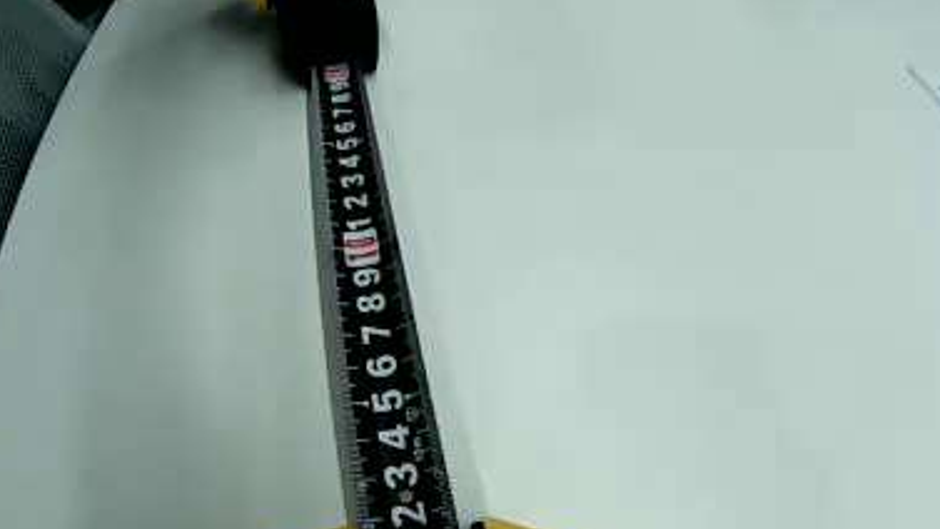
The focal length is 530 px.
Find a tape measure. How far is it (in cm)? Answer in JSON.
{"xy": [392, 452], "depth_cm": 12.4}
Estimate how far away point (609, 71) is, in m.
0.23
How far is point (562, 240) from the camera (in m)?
0.17
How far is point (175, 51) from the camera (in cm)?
27.1
